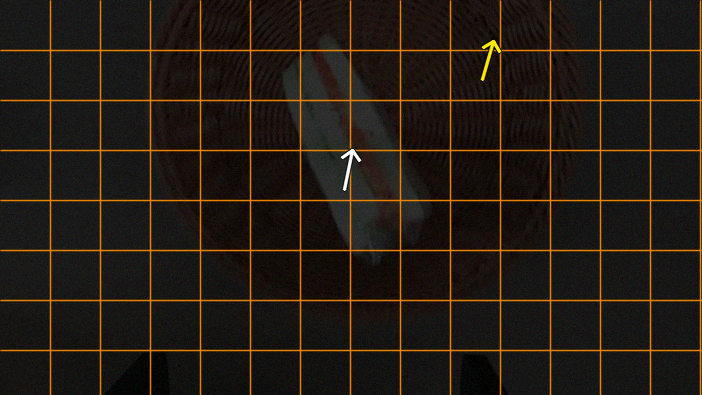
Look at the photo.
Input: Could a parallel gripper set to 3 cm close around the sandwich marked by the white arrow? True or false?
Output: false
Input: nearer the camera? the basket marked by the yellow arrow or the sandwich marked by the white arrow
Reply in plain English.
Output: Weighing the basket marked by the yellow arrow against the sandwich marked by the white arrow for camera distance, the nearer is the sandwich.
